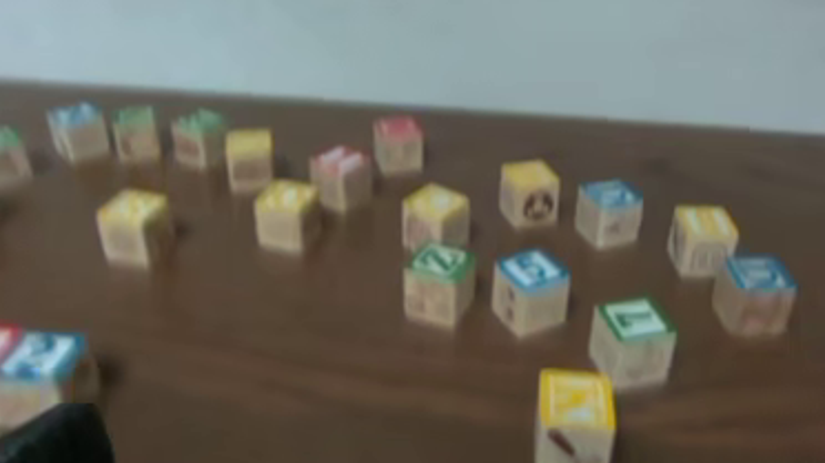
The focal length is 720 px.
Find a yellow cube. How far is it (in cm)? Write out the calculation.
Pixel: (575, 417)
Endpoints: (535, 422), (615, 428)
Apparent span = √((615 − 535)² + (428 − 422)²) = 80 px
Real span ≈ 3.2 cm
Distance = focal length × real span ÷ apparent span = 720 × 3.2 ÷ 80 = 28.8 cm
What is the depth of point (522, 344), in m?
0.366
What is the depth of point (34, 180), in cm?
49.8
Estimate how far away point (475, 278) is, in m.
0.413
